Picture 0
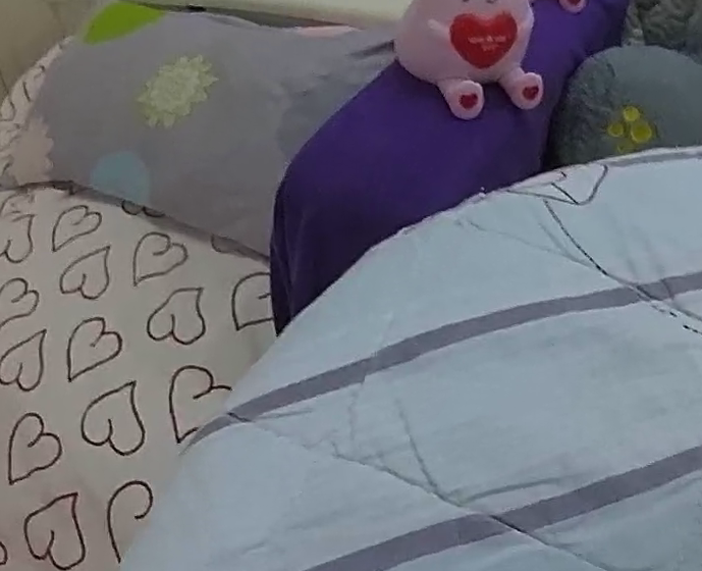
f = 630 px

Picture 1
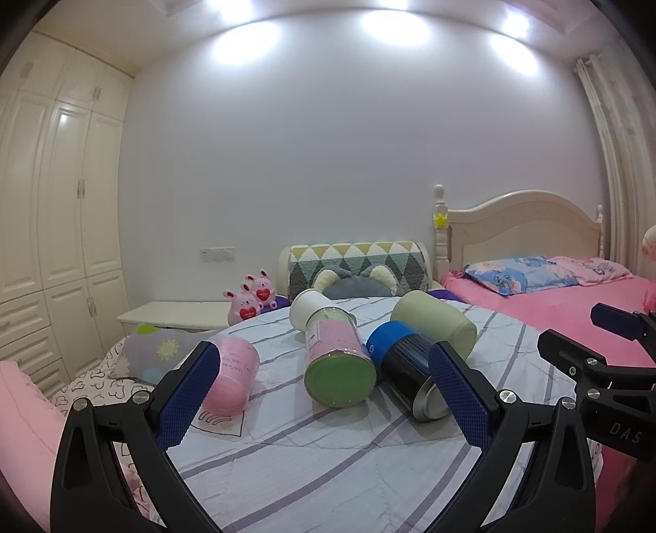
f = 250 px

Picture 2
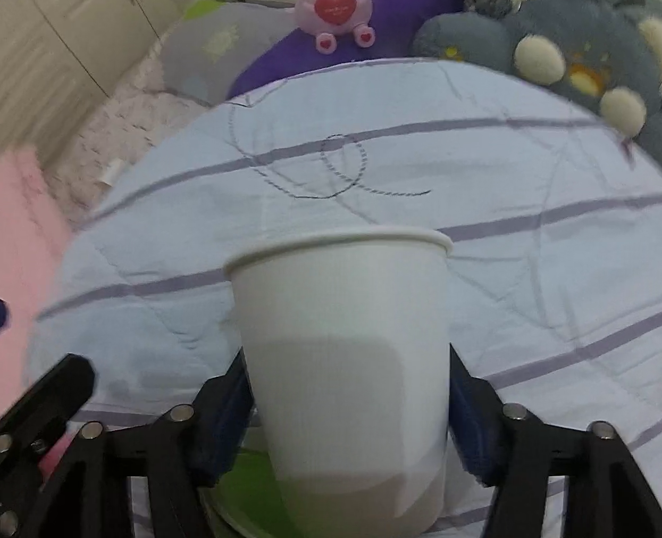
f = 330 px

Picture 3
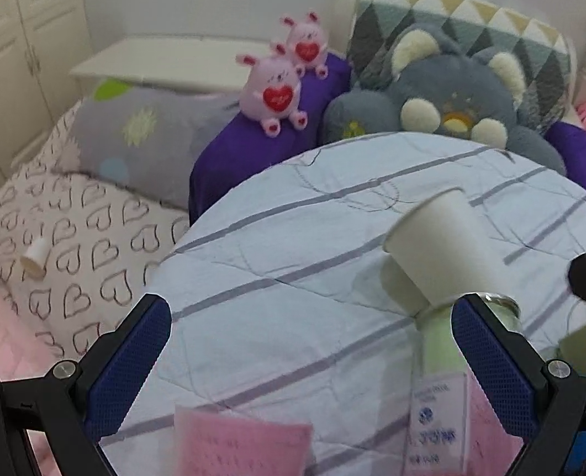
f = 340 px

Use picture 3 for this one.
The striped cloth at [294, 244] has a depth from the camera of 262 mm.
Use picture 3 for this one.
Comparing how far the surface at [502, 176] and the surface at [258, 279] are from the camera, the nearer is the surface at [258, 279].
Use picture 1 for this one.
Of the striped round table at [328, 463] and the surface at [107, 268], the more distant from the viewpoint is the surface at [107, 268].
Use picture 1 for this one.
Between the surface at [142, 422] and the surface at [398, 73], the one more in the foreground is the surface at [142, 422].
